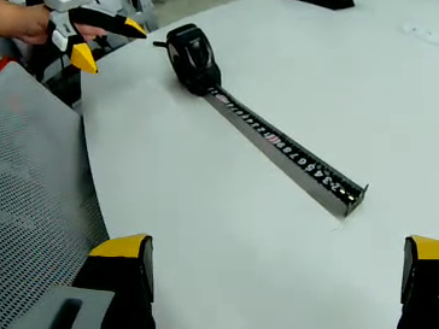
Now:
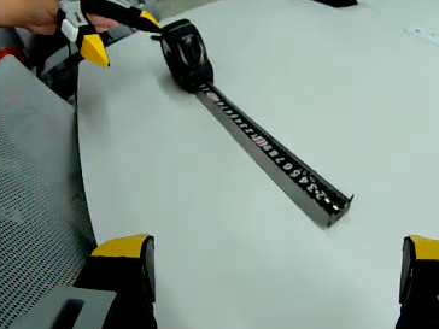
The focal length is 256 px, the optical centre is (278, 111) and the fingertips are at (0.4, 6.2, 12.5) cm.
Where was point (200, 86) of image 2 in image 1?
[209, 88]
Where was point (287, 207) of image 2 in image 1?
[300, 201]
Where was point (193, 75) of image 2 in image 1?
[201, 78]
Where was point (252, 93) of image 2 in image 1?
[260, 94]
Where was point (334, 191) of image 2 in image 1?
[349, 182]
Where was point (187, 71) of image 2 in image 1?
[195, 74]
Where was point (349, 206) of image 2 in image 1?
[363, 196]
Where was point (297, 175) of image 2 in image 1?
[312, 169]
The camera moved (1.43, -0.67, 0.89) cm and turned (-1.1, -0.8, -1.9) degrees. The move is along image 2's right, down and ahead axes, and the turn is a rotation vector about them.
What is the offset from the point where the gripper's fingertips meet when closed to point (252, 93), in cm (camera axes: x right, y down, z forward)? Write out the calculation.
Match in image 1: (260, 94)
Lens distortion: small
With the camera's turn undone = (260, 94) rotated by (1.1, 0.8, 1.9) degrees = (264, 89)
Disparity in x = 264 - 252 = 12 px
Pixels from centre = 264 - 278 = -14 px
Depth = (focal length * move right - pixels from centre * move ahead) / disparity = (256 * 1.43 - (-14) * 0.89) / 12 = (366.08 - (-12.46)) / 12 = 378.54 / 12 = 31.5 cm
Right of the camera = (x - centre x) * depth / focal length = (252 - 278) * 31.5 / 256 = -3.2 cm
Down from the camera = (y - centre y) * depth / focal length = (93 - 111) * 31.5 / 256 = -2.2 cm
Offset = (right, down, depth) - fingertips = (-3.2, -2.2, 31.5) - (0.4, 6.2, 12.5) = (-3.6, -8.4, 19.0) cm
Is that point where the fingertips would close? no
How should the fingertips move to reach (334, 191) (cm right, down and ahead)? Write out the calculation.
Match in image 1: (349, 182)
Lens distortion: small
With the camera's turn undone = (349, 182) rotated by (1.1, 0.8, 1.9) degrees = (350, 179)
Disparity in x = 350 - 334 = 16 px
Pixels from centre = 350 - 278 = 72 px
Depth = (focal length * move right - pixels from centre * move ahead) / disparity = (256 * 1.43 - 72 * 0.89) / 16 = (366.08 - 64.08) / 16 = 302 / 16 = 18.9 cm
Right of the camera: about 4.4 cm
Down from the camera: about 6.2 cm
Offset = (right, down, depth) - fingertips = (4.4, 6.2, 18.9) - (0.4, 6.2, 12.5) = (4.0, 0.0, 6.4) cm
Is that point where the fingertips would close? no
